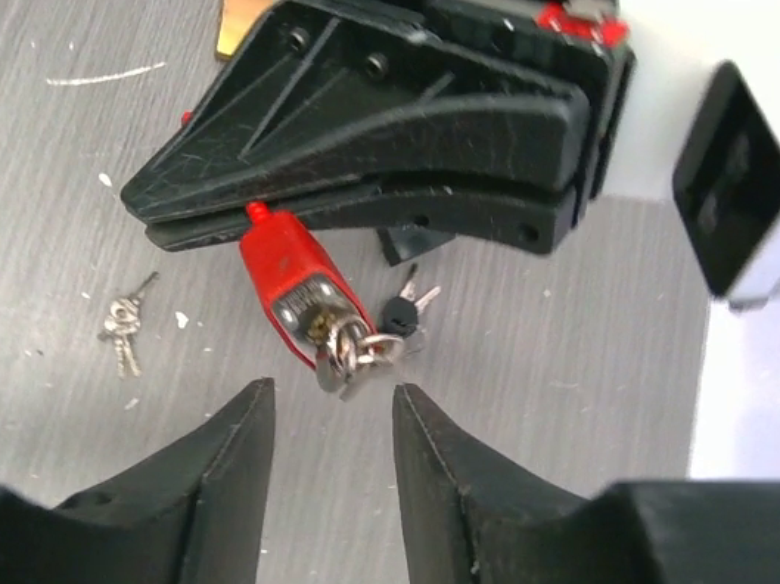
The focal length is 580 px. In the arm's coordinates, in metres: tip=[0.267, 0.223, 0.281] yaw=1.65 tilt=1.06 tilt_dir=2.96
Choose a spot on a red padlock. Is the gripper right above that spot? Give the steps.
Red padlock: at (291, 297)
Spot straight below the gripper: (176, 399)
Gap right in the image: about -0.018 m (measured parallel to the ground, though from here the point appears right of the landing spot)
Gap up in the image: about 0.021 m
Image right, in the arm's axes = (cos(yaw), sin(yaw)) = (cos(1.65), sin(1.65)) = (-0.079, 0.997)
Image up, in the arm's axes = (-sin(yaw), cos(yaw)) = (-0.997, -0.079)
Move = gap right * image right + gap up * image up = -0.018 * (-0.079, 0.997) + 0.021 * (-0.997, -0.079) = (-0.020, -0.020) m
Target = tip + move = (0.267, 0.223) + (-0.020, -0.020) = (0.247, 0.203) m
Distance to move = sqrt((-0.020)^2 + (-0.020)^2) = 0.028 m
Lined up (within 0.02 m)? 0.028 >= 0.02, so no
